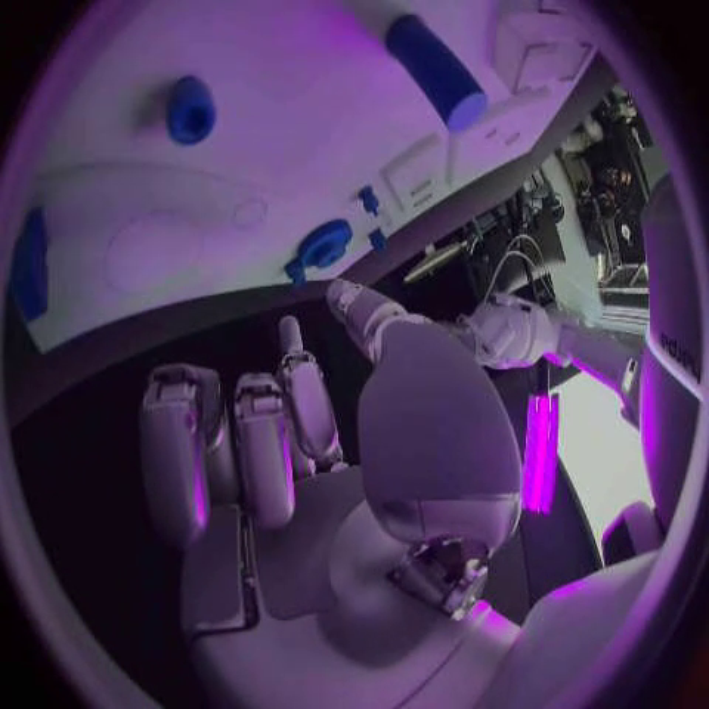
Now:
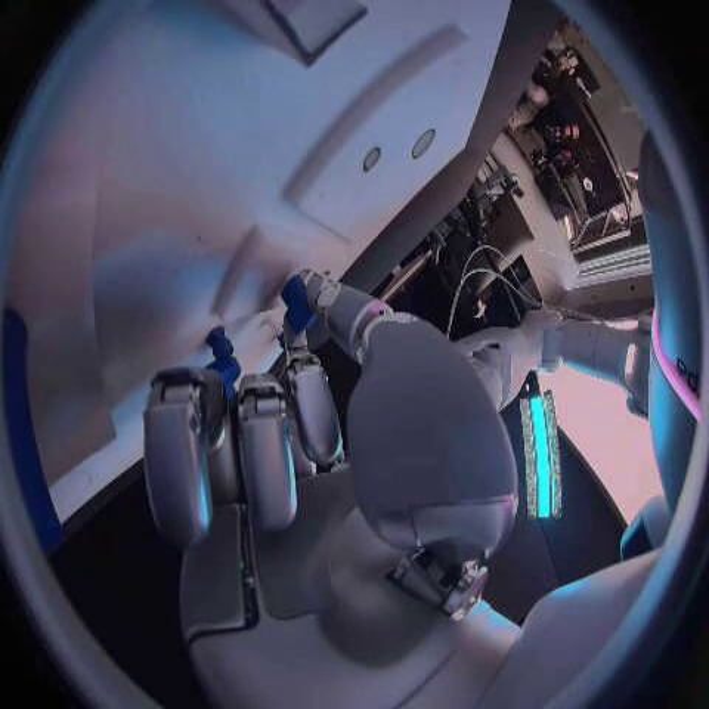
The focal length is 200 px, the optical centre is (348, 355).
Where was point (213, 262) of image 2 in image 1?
[410, 140]
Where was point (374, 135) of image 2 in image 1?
[494, 126]
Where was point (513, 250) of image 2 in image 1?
[545, 265]
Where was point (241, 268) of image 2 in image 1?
[415, 155]
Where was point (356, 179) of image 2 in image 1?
[475, 144]
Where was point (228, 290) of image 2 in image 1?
[400, 164]
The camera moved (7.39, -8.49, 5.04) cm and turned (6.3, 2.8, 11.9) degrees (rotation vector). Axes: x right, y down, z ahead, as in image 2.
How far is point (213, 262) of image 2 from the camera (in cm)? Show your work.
Same point in image 1: (410, 140)
Lens distortion: too large to triangulate
Depth by eye ≈ 7.4 cm
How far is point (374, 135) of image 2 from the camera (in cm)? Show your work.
Same point in image 1: (494, 126)
Lens distortion: too large to triangulate
Depth by eye ≈ 7.2 cm
